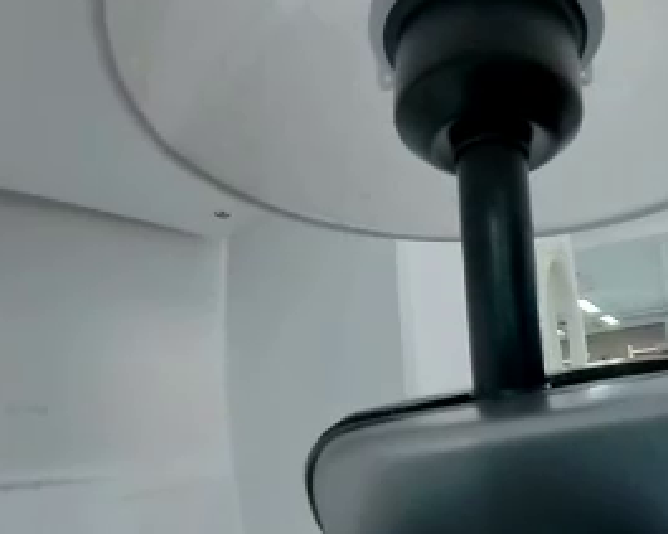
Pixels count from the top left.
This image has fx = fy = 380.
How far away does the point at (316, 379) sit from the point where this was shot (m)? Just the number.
0.317
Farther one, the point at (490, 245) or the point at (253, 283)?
point at (253, 283)
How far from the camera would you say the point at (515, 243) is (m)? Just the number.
0.070
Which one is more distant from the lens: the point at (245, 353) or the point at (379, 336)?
point at (245, 353)
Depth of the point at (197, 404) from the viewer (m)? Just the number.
0.395
